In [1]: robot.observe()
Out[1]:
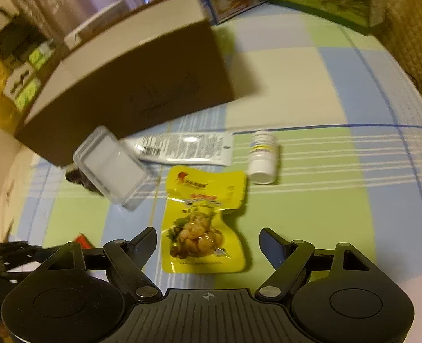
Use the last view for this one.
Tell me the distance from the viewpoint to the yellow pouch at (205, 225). 0.176 m.
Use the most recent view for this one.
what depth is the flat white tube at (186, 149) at 0.241 m.
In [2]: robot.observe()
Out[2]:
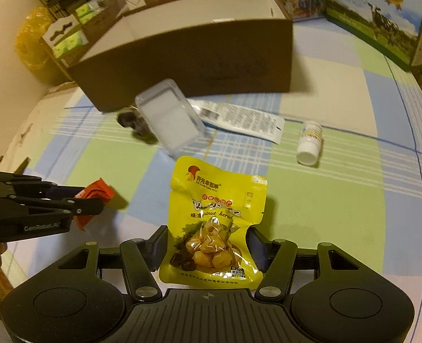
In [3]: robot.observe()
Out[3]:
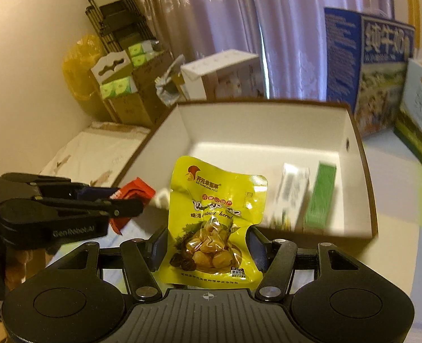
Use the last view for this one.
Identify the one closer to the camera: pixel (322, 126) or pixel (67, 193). Pixel (67, 193).
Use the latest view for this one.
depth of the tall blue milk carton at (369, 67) 0.260 m.
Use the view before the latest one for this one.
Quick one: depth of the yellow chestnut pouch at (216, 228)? 0.135 m.
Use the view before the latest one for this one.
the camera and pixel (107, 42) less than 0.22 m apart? No.
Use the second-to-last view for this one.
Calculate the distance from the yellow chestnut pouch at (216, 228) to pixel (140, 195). 0.141 m.
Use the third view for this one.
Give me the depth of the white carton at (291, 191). 0.268 m.
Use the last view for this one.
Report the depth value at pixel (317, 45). 1.003 m.
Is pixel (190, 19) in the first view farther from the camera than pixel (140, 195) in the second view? Yes.
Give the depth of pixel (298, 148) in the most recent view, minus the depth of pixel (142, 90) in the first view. 0.178 m.
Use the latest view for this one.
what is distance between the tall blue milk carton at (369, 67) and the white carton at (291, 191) 0.274 m.
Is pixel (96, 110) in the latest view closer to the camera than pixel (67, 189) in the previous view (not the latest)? No.
